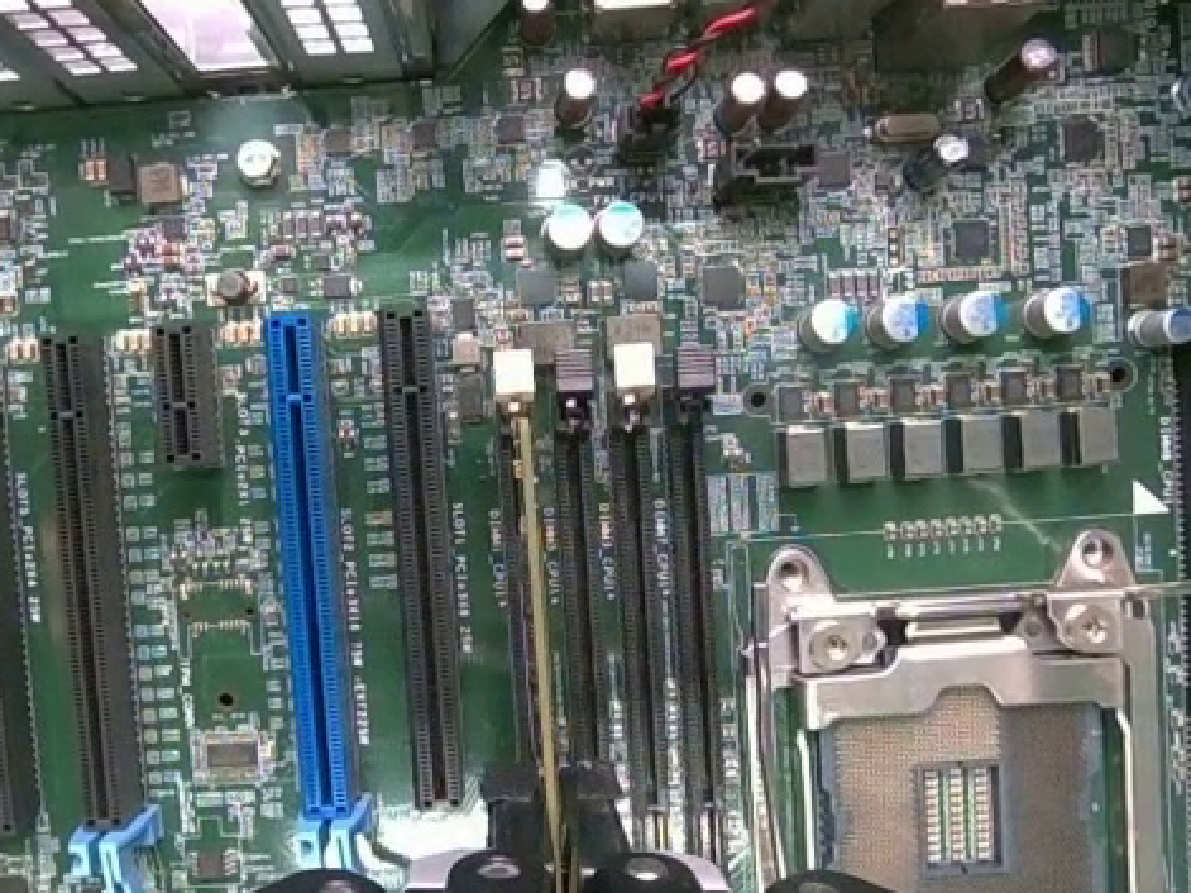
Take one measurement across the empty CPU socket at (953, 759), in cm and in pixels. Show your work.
Actual size ~ 6.5 cm
Opposite edges: (810, 767), (1156, 749)
Size in the image = sqrt((1156 - 810)**2 + (767 - 749)**2) = 346 px
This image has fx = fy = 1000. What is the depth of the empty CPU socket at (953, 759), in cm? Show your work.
Depth = focal length * actual size / size in the image = 1000 * 6.5 / 346 = 18.8 cm
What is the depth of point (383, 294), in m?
0.184
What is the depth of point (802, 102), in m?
0.182
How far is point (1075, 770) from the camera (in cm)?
18.3
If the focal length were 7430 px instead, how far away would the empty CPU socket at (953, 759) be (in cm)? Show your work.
Depth = focal length * actual size / size in the image = 7430 * 6.5 / 346 = 139.6 cm
